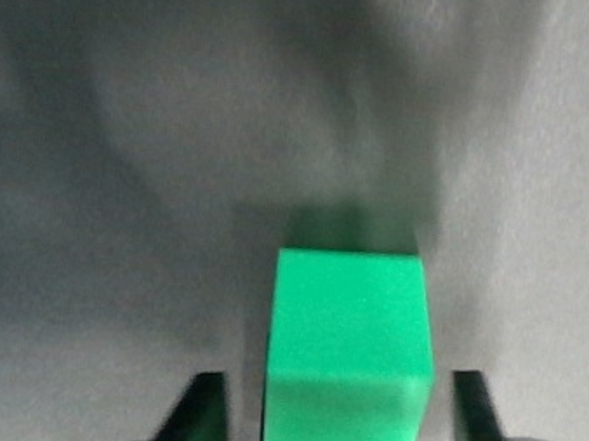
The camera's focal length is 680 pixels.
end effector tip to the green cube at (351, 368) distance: 4.4cm
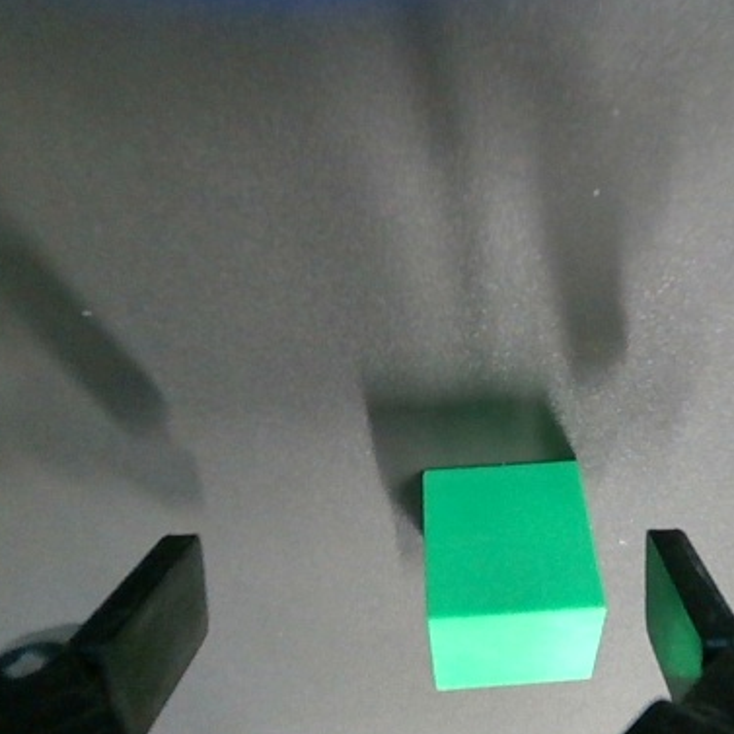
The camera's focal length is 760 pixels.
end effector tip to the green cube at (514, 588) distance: 2.4cm
